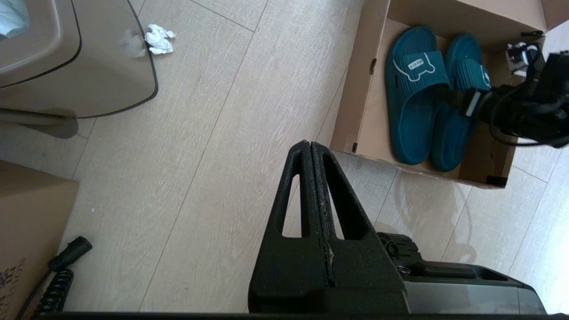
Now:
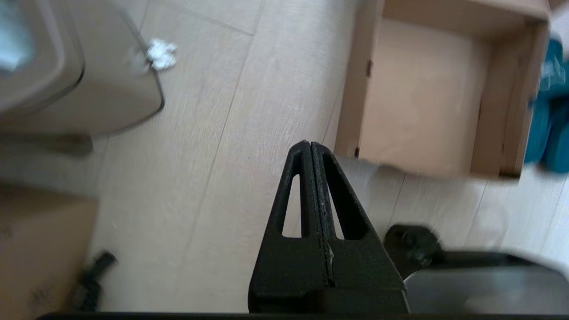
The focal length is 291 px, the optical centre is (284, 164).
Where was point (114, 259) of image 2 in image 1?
[89, 246]
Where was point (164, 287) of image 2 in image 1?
[139, 278]
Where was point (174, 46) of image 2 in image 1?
[173, 33]
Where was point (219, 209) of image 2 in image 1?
[203, 203]
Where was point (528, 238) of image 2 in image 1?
[501, 256]
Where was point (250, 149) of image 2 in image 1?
[240, 145]
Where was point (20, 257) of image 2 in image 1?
out of view
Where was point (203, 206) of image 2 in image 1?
[188, 199]
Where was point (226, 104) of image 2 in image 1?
[221, 97]
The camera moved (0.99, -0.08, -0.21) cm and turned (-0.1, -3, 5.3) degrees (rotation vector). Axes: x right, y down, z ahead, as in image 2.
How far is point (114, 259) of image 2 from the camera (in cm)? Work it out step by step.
In image 1: (89, 246)
Lens distortion: small
Without the rotation = (89, 246) rotated by (0.1, 3, -5.3) degrees = (118, 259)
Parallax in x = 118 - 114 = 4 px, too small to triangulate
Depth by eye: about 59.5 cm
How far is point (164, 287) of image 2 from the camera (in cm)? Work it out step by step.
In image 1: (139, 278)
Lens distortion: small
Without the rotation = (139, 278) rotated by (0.1, 3, -5.3) degrees = (168, 287)
Parallax in x = 168 - 164 = 4 px, too small to triangulate
Depth by eye: about 62.6 cm
